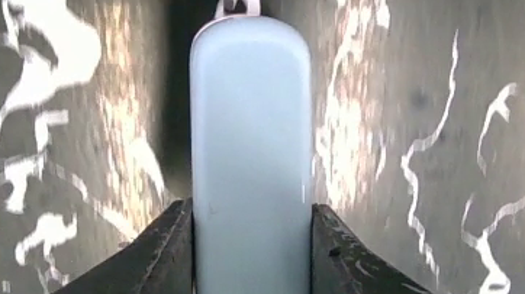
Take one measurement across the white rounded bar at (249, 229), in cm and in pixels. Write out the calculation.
Real size ≈ 2.6 cm
Edges: (194, 230), (309, 228)
Size in pixels = √((309 - 194)² + (230 - 228)²) = 115 px
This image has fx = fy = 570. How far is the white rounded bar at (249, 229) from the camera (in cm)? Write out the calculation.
Distance from the camera = focal length · real size / size in pixels = 570 · 2.6 / 115 = 12.9 cm
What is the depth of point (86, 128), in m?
0.17
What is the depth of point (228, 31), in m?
0.12
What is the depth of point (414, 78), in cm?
16.9
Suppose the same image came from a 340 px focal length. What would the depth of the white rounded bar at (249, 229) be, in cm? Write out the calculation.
Distance from the camera = focal length · real size / size in pixels = 340 · 2.6 / 115 = 7.7 cm
